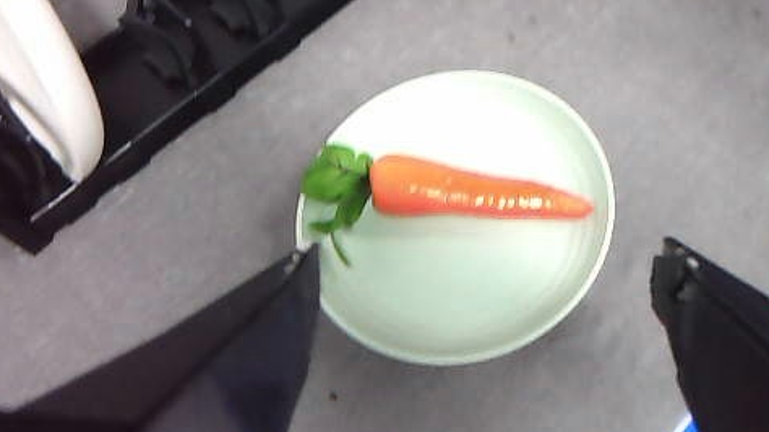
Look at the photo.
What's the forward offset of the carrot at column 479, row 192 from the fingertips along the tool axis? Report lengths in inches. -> 12.2 inches
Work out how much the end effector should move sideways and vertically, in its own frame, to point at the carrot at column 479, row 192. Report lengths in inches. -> left by 0.2 inches, down by 5.5 inches
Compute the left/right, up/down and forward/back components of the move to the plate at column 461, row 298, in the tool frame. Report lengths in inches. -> left by 0.7 inches, down by 7.6 inches, forward by 10.7 inches
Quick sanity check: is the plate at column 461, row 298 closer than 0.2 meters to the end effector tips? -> no
